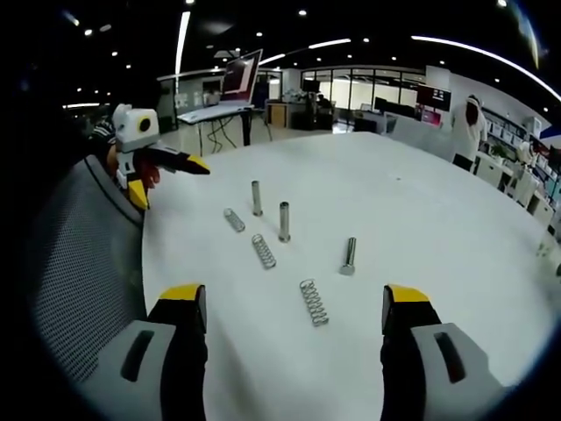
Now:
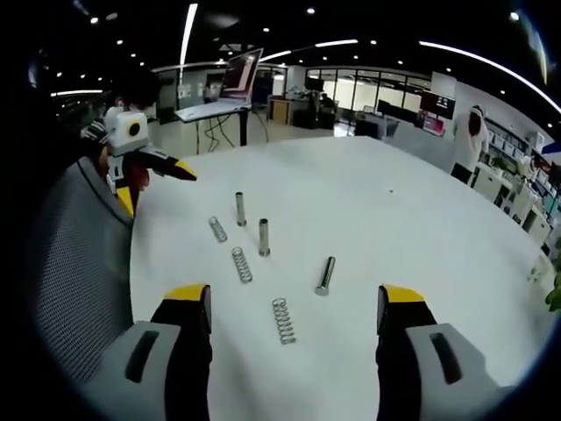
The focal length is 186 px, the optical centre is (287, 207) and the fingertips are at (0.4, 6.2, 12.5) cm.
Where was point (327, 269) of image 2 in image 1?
[350, 249]
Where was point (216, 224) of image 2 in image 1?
[232, 215]
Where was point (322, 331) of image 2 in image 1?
[353, 310]
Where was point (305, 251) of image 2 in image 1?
[325, 234]
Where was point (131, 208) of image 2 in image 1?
[144, 200]
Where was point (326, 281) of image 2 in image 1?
[350, 260]
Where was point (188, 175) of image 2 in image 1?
[201, 169]
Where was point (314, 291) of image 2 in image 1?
[339, 271]
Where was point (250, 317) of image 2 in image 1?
[277, 301]
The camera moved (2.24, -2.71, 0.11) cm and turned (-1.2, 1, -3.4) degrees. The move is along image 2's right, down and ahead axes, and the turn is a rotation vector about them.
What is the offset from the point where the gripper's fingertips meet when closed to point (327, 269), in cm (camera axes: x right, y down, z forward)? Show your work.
Same point in image 1: (350, 249)
Lens distortion: small
Without the rotation = (350, 249) rotated by (1.2, -1, 3.4) degrees = (344, 248)
Shift in y = 248 - 269 = -21 px
Pixels from centre = 248 - 207 = 41 px
Depth = (focal length · move down - pixels from centre · move ahead) / shift = (186 · (-2.71) - 41 · 0.11) / (-21) = (-504.06 - 4.51) / (-21) = -508.57 / (-21) = 24.2 cm
Right of the camera ≈ 5.5 cm
Down from the camera ≈ 8.4 cm
From the fingertips = (right, down, depth) - fingertips = (5.5, 8.4, 24.2) - (0.4, 6.2, 12.5) = (5.1, 2.2, 11.7) cm
Is that point where the fingertips would close? no
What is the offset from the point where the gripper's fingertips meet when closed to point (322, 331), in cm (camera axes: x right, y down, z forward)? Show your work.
Same point in image 1: (353, 310)
Lens distortion: too large to triangulate
Depth by eye ≈ 16.6 cm
Right of the camera ≈ 3.8 cm
Down from the camera ≈ 13.4 cm
From the fingertips = (right, down, depth) - fingertips = (3.8, 13.4, 16.6) - (0.4, 6.2, 12.5) = (3.4, 7.2, 4.1) cm
Is that point where the fingertips would close? no
